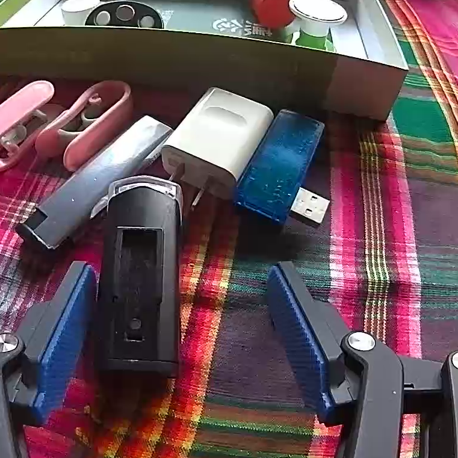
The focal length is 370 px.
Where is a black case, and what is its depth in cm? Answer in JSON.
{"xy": [142, 278], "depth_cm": 10.7}
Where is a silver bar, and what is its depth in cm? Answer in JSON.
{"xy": [97, 182], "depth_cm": 14.3}
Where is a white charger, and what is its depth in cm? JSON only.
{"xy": [220, 140], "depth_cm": 14.1}
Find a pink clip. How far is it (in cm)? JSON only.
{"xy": [12, 125], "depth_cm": 15.0}
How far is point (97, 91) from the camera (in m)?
0.168
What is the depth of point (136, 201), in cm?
12.2
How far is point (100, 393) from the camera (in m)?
0.101
